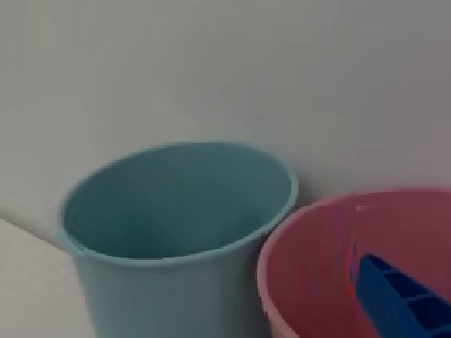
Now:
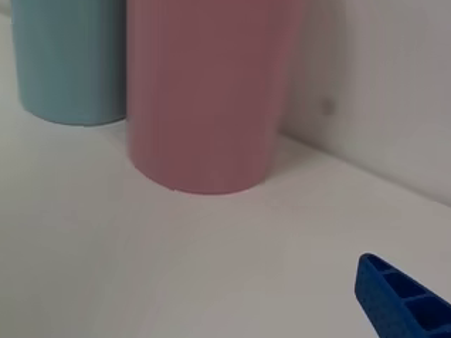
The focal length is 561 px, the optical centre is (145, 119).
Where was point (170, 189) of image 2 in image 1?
out of view
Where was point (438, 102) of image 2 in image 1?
out of view
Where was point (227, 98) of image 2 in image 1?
out of view
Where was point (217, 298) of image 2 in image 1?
out of view
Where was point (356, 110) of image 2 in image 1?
out of view
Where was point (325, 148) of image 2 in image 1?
out of view
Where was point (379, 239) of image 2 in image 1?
out of view
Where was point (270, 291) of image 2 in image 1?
out of view
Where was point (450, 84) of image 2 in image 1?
out of view
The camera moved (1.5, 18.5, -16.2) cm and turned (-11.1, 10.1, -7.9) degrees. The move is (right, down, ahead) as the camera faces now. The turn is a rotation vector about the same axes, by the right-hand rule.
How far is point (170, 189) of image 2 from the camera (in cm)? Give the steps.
Match in image 1: out of view, so can't triangulate
Estimated depth ≈ 51.8 cm
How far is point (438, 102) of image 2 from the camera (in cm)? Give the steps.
Match in image 1: out of view, so can't triangulate
Estimated depth ≈ 49.2 cm
